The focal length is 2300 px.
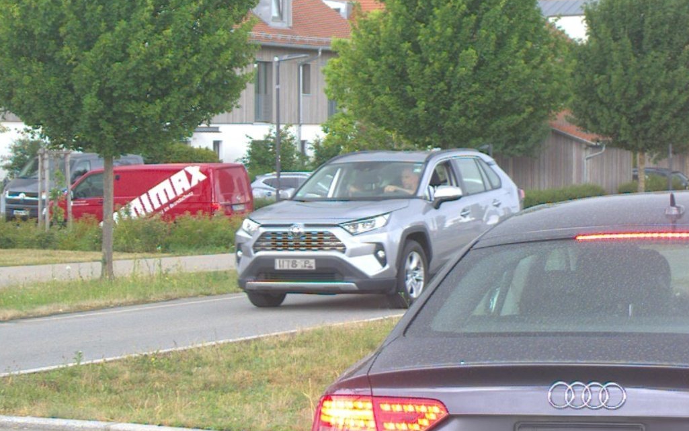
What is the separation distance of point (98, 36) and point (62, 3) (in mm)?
689

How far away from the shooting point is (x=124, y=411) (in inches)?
535

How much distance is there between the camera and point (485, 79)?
42.9 m

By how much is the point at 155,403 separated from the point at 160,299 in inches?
482

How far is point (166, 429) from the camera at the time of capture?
12.6m

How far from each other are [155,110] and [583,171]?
1649 inches

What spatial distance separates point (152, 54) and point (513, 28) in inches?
498

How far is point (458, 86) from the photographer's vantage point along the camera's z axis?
141 ft

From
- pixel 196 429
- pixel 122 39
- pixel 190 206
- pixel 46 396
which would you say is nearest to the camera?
pixel 196 429

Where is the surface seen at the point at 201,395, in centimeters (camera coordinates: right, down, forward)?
(-88, 110, 1413)

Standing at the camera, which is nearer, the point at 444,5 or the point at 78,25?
the point at 78,25

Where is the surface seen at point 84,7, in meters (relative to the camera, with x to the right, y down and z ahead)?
(-3.62, -2.88, 31.97)

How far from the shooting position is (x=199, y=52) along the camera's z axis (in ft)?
106

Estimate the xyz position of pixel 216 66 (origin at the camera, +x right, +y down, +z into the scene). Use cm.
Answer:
(-180, -207, 3239)

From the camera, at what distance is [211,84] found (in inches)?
1278

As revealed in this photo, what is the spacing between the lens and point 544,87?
43.3 metres

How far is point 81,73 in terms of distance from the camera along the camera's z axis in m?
32.7

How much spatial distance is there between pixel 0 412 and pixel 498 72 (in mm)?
30780

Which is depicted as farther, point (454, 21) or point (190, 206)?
point (190, 206)

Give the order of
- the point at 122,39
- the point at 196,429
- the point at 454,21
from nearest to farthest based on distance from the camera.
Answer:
the point at 196,429 → the point at 122,39 → the point at 454,21

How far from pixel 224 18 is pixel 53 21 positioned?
2423mm

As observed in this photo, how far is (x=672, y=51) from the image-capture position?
54.1 m

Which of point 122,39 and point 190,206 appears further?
point 190,206
